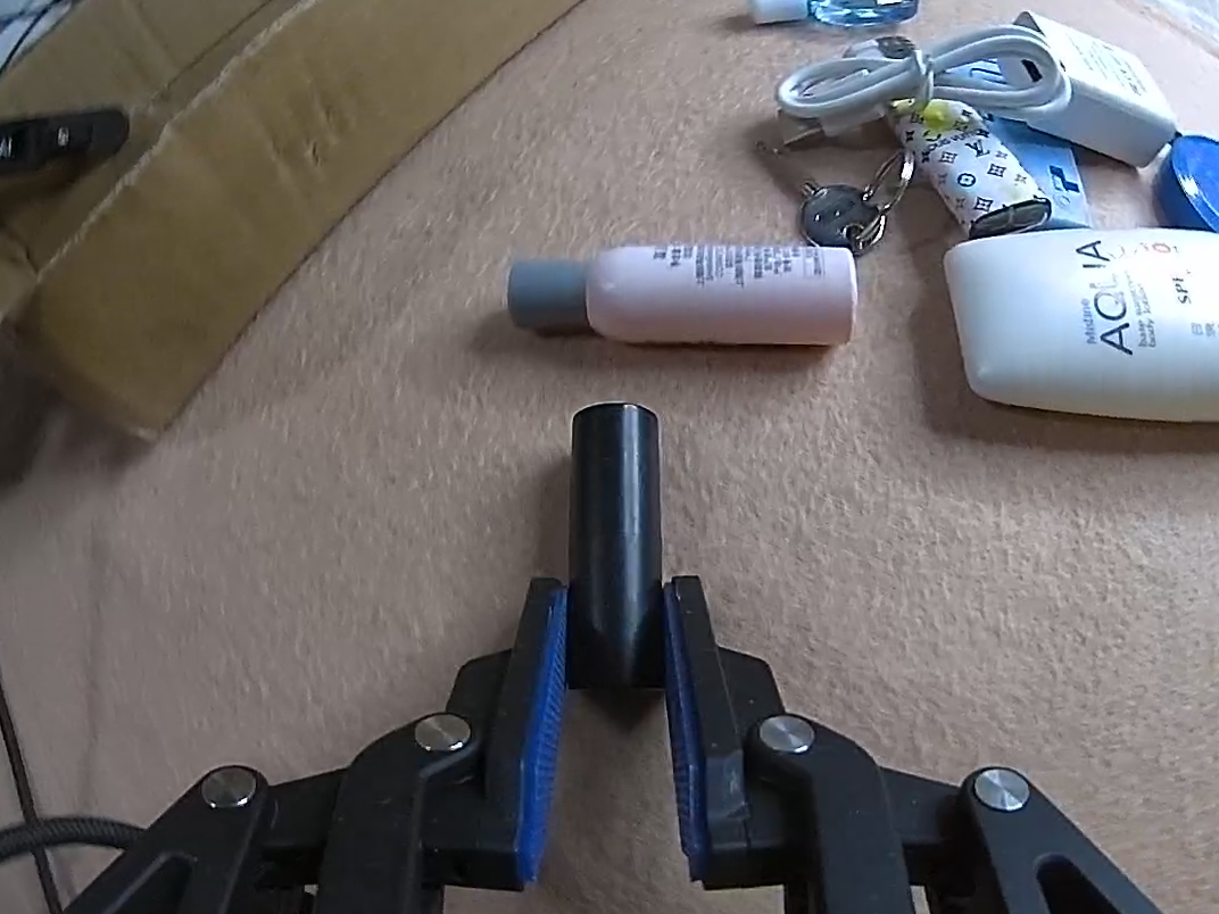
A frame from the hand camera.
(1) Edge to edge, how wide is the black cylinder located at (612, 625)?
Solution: A grasp on the black cylinder located at (612, 625) requires a jaw opening of about 1.6cm.
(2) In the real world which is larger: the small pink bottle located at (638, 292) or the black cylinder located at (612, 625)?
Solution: Of the small pink bottle located at (638, 292) and the black cylinder located at (612, 625), the one you would call bigger is the small pink bottle.
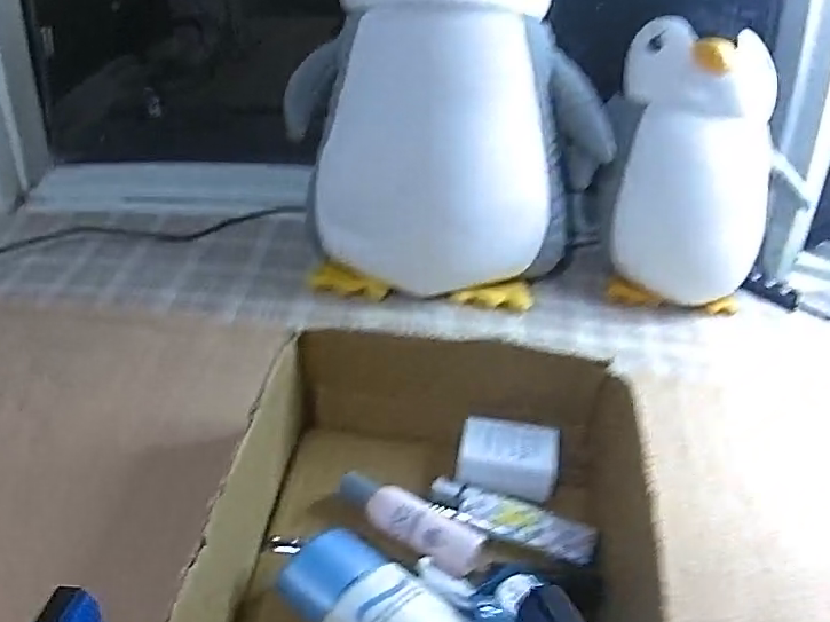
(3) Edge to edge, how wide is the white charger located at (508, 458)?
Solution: A grasp on the white charger located at (508, 458) requires a jaw opening of about 4.8cm.
